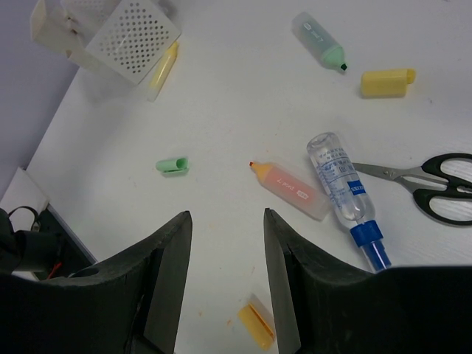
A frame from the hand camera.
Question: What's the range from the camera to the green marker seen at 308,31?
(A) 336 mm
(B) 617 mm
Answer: A

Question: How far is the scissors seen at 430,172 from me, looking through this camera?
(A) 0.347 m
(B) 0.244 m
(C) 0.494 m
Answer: B

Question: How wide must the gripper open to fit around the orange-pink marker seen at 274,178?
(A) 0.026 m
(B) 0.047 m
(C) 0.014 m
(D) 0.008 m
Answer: A

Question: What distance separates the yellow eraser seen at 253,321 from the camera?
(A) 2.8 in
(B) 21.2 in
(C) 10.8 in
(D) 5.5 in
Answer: C

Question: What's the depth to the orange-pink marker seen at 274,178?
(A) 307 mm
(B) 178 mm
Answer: A

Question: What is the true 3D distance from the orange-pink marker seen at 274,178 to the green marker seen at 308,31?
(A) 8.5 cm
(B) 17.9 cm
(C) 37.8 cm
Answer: B

